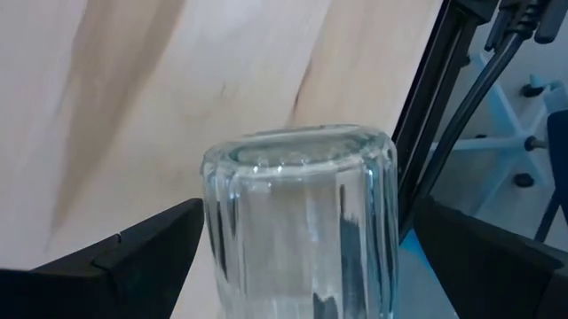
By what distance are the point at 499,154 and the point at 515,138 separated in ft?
0.315

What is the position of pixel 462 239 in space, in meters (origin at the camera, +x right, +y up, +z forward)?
(0.050, -0.022, 0.081)

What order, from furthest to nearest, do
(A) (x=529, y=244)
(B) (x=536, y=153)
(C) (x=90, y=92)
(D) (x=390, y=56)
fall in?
(B) (x=536, y=153) → (D) (x=390, y=56) → (C) (x=90, y=92) → (A) (x=529, y=244)

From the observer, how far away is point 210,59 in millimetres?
115

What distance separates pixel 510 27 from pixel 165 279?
0.155m

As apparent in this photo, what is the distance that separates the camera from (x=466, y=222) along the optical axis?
8.3 cm

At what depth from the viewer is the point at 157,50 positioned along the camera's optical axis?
0.360ft

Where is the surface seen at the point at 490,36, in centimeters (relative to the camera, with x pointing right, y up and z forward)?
(8.9, 5.4, 12.3)

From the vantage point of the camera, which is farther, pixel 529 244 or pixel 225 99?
pixel 225 99

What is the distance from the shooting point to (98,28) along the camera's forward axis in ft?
0.341

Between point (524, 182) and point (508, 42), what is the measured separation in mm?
1361

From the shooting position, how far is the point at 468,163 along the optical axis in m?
1.088

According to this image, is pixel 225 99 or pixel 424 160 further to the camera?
pixel 424 160

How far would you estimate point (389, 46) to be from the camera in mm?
134

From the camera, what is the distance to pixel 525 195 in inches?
46.54

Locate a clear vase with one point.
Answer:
(302, 221)

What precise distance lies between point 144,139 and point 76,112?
2.5 cm

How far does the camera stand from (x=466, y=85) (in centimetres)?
13.1
